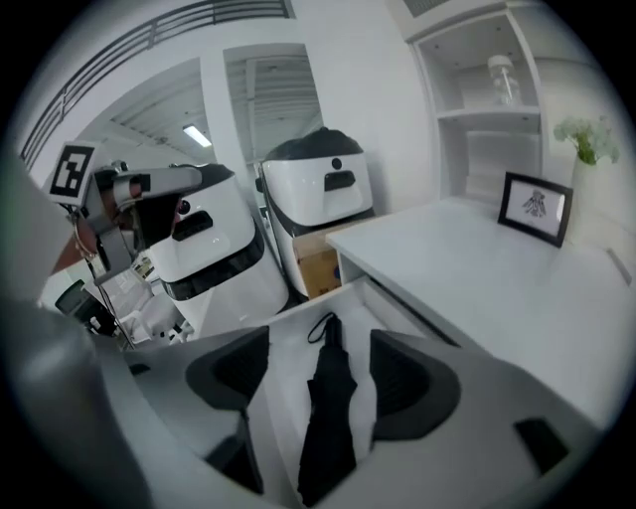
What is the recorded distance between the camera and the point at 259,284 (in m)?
0.70

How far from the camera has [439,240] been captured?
0.20 m

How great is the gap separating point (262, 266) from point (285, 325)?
1.545 ft

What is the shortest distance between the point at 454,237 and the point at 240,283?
2.449ft

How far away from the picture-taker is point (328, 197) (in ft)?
2.13

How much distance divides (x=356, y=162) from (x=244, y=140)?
4234 mm

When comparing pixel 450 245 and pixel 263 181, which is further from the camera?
pixel 263 181

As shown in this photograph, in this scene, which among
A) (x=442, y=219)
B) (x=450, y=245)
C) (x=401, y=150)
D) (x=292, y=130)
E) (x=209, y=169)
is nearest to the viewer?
(x=450, y=245)

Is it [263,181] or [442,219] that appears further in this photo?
[263,181]

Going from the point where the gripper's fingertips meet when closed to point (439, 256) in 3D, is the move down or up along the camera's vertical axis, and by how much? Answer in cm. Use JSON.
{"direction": "up", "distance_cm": 5.0}

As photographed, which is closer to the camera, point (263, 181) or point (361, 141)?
point (263, 181)

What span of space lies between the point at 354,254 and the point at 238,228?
1.855 feet

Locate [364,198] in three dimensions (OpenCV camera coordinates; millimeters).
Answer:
(228, -292, 728)

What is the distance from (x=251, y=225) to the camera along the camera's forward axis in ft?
2.18

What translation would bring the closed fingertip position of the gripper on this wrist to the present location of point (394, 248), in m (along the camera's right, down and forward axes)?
(0.118, -0.063, 0.105)

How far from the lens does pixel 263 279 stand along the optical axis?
2.341 ft

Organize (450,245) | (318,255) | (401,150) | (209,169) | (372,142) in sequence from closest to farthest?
(450,245), (318,255), (209,169), (401,150), (372,142)

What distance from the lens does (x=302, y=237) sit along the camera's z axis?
528 mm

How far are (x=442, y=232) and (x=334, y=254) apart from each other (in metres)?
0.28

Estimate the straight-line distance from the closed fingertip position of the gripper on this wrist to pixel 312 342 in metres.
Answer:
0.24

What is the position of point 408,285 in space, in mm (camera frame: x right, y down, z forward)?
(93, 32, 142)

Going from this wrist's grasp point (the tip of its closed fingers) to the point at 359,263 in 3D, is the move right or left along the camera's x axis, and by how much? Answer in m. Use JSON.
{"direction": "right", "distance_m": 0.063}

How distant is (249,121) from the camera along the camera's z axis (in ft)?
8.05

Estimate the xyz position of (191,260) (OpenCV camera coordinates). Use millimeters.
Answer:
(-514, 24, 491)

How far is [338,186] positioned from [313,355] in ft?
2.14

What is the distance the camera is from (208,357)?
0.04m

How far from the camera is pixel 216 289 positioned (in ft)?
1.86
